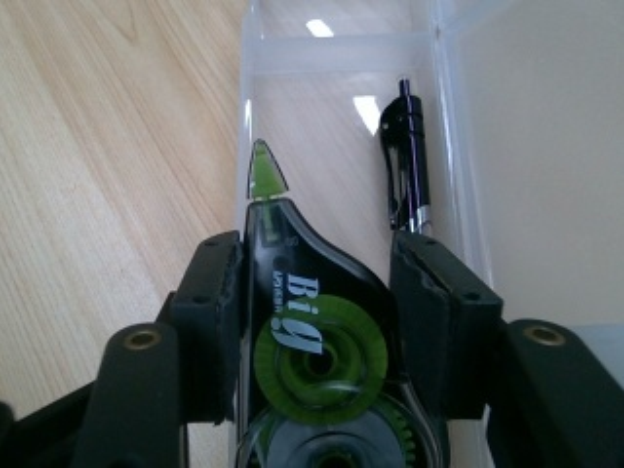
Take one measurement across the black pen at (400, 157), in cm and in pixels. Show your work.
Physical size ≈ 1.4 cm
Edges: (386, 159), (425, 156)
Apparent size = sqrt((425 - 386)^2 + (159 - 156)^2) = 39 px
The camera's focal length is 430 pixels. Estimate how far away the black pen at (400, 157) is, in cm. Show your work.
Depth = focal length * physical size / apparent size = 430 * 1.4 / 39 = 15.4 cm
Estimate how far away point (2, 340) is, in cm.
15.2
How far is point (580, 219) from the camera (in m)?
0.152
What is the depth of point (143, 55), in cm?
18.1
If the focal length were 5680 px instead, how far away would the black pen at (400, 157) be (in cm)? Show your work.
Depth = focal length * physical size / apparent size = 5680 * 1.4 / 39 = 203.9 cm
